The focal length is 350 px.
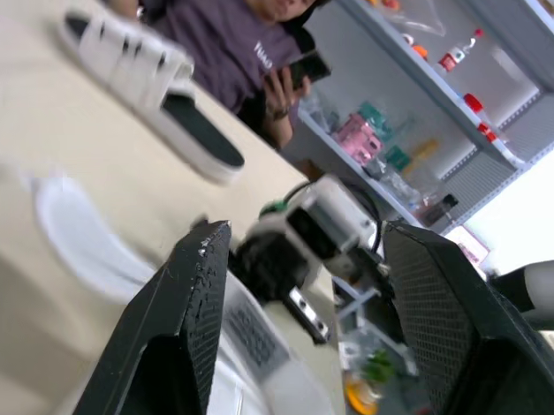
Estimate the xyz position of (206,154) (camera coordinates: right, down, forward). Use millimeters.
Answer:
(-79, -58, 387)

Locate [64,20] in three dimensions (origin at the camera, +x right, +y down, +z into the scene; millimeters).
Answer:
(-230, -203, 372)

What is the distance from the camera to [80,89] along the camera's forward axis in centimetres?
33.5

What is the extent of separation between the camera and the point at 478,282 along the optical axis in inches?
2.64

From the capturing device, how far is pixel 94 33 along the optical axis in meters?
0.36

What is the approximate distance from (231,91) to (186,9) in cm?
23.8

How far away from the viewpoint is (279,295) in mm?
240

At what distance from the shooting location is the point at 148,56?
36.2 centimetres

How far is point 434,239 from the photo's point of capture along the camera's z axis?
0.08 m

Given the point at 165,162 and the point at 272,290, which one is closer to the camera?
the point at 272,290

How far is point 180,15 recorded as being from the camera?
2.984 feet

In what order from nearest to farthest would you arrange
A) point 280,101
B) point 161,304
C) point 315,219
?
1. point 161,304
2. point 315,219
3. point 280,101

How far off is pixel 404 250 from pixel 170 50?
0.37 meters

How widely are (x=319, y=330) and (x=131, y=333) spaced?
199 mm

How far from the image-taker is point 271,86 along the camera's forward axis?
862mm

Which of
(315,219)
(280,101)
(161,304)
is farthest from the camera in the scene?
(280,101)

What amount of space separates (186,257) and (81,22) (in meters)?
0.42

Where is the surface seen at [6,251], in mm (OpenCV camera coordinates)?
(-138, 22, 175)

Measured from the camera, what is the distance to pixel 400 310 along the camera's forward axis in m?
0.09

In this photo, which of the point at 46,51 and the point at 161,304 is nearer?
the point at 161,304

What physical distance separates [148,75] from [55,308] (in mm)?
273

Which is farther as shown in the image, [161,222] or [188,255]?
[161,222]

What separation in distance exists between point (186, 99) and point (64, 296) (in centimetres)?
32.1
